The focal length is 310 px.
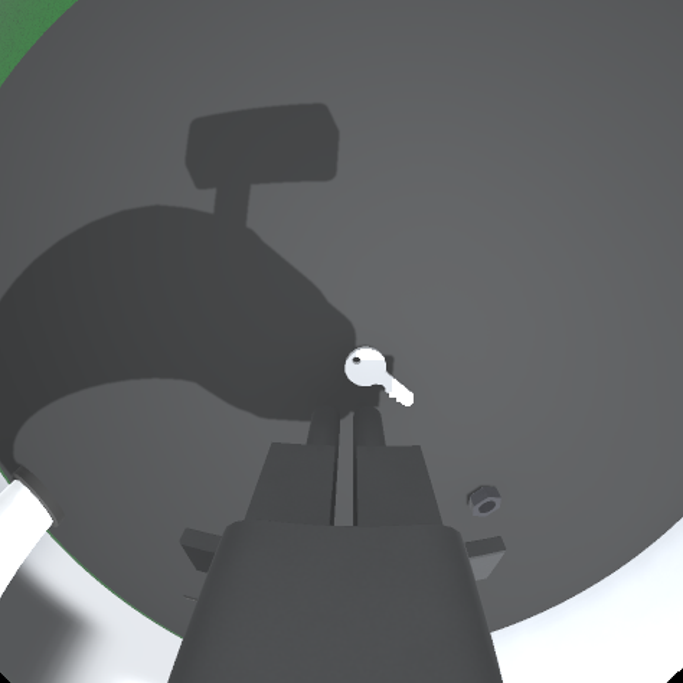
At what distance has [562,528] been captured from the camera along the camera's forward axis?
19.9cm

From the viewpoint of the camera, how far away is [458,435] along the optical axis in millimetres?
157

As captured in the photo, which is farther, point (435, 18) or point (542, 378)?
point (542, 378)

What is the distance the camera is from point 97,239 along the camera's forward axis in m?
0.12

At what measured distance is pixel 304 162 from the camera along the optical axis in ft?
0.37

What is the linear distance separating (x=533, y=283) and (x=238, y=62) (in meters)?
0.18

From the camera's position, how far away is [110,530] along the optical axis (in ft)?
0.74

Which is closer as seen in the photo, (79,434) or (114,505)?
(79,434)

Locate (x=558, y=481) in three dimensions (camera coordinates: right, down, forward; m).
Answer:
(0.162, 0.110, 0.174)

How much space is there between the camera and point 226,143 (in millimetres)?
110

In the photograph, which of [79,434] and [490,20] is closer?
[490,20]

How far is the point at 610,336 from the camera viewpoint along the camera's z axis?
135 mm

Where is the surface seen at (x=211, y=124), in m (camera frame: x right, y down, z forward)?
(-0.060, -0.098, 0.106)

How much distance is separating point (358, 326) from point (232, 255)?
0.07 meters

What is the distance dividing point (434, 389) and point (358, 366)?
0.04 metres

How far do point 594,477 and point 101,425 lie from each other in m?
0.39

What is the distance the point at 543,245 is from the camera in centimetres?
12.1
